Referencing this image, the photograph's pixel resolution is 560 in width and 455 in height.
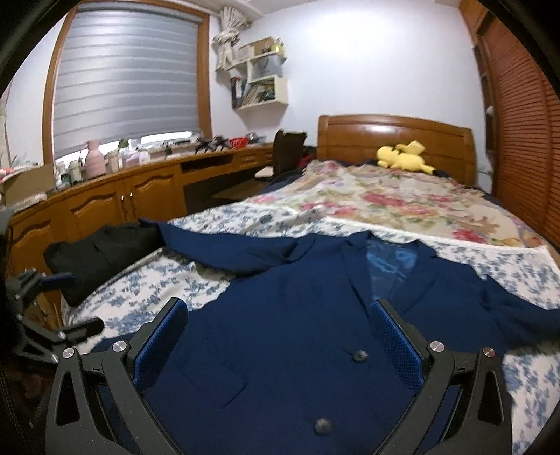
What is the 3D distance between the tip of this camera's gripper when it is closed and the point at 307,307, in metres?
0.183

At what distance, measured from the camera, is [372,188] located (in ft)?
3.628

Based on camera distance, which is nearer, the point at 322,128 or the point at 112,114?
the point at 112,114

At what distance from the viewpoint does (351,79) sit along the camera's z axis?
149.6 centimetres

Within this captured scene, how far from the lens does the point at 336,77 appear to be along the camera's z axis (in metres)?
1.548

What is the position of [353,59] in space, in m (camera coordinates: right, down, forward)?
(0.674, -1.640, 1.389)

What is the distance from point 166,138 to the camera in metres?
1.462

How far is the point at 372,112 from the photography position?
1.546m

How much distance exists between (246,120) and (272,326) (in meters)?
2.355

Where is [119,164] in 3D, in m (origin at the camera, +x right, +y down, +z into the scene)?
(-0.975, -0.453, 0.999)

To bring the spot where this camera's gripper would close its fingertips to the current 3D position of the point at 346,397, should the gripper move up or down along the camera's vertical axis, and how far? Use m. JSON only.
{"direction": "down", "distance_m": 0.122}

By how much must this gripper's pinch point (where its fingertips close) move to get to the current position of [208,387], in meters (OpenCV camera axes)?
(-0.076, 0.121, 0.054)

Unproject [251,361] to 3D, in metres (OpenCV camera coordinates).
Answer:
(-0.032, 0.141, 0.223)

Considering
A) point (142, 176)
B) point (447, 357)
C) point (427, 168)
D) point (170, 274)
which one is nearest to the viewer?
point (447, 357)

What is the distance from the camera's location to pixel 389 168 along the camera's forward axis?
1378mm

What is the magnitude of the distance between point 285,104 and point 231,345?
85.55 inches

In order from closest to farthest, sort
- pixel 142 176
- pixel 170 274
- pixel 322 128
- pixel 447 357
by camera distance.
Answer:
1. pixel 447 357
2. pixel 170 274
3. pixel 142 176
4. pixel 322 128

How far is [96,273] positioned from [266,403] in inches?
16.77

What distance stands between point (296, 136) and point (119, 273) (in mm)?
1397

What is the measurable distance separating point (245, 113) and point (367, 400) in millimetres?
2480

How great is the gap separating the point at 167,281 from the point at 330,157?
173.5 centimetres

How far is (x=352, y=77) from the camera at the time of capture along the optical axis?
1483 mm

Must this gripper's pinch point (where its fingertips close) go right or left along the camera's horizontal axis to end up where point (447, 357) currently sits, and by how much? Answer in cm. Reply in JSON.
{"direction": "right", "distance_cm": 6.2}

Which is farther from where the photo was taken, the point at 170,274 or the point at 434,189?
the point at 434,189

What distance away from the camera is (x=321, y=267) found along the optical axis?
396mm

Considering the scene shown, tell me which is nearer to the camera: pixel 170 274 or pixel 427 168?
pixel 170 274

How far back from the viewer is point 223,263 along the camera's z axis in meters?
0.404
